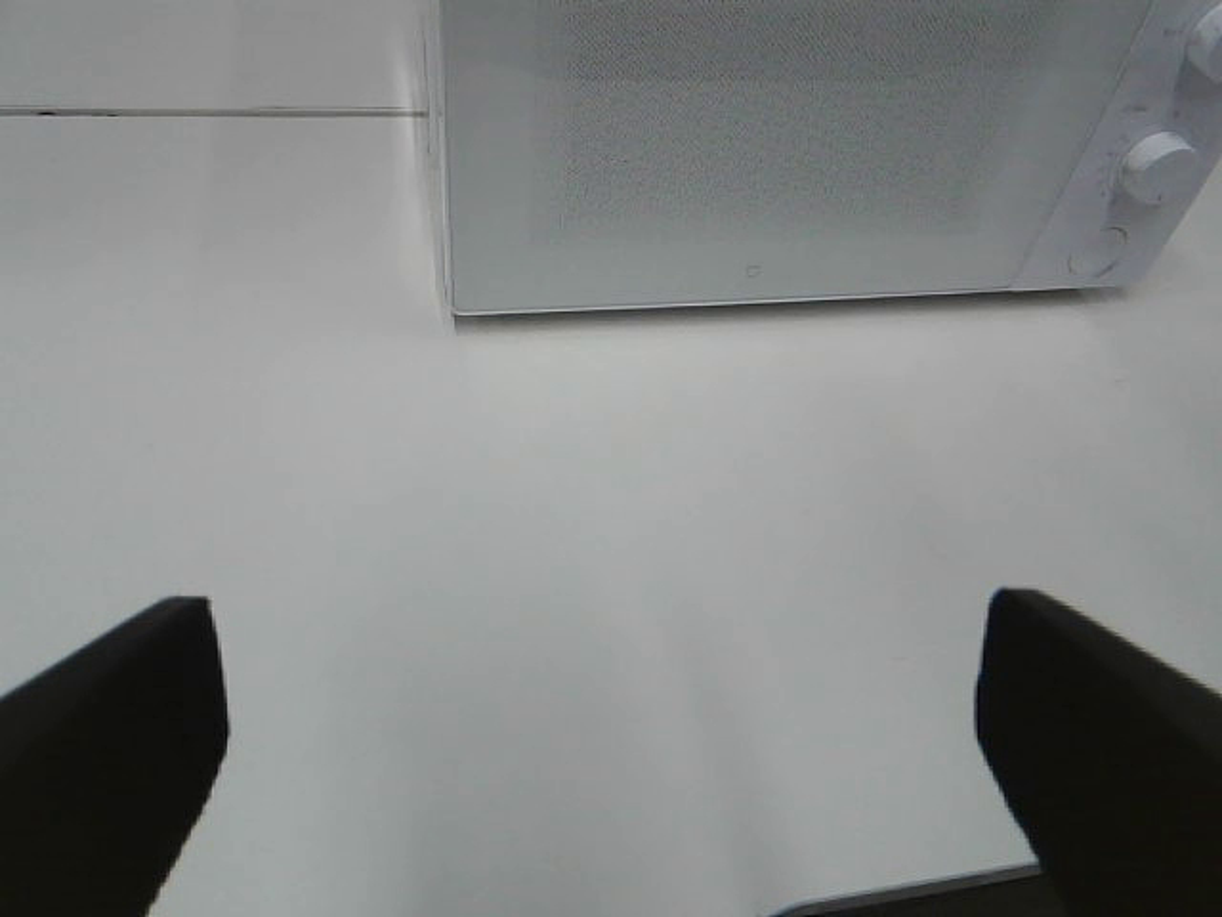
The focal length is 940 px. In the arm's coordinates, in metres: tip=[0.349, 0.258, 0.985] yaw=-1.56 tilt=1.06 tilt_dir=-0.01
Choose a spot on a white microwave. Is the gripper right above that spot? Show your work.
White microwave: pixel (638, 153)
Where the gripper would land: below the picture
Gap right in the picture ~ 0.026 m
Gap up in the picture ~ 0.340 m
Picture right, in the arm's axes = (cos(yaw), sin(yaw)) = (cos(-1.56), sin(-1.56)) = (0.011, -1.000)
Picture up, in the arm's axes = (-sin(yaw), cos(yaw)) = (1.000, 0.011)
Move = gap right * picture right + gap up * picture up = 0.026 * (0.011, -1.000) + 0.340 * (1.000, 0.011) = (0.340, -0.022) m
Goal = tip + move = (0.349, 0.258) + (0.340, -0.022) = (0.689, 0.236) m
Distance to move = sqrt(0.340**2 + (-0.022)**2) = 0.341 m
Lined up (within 0.02 m)? 0.341 >= 0.02, so no
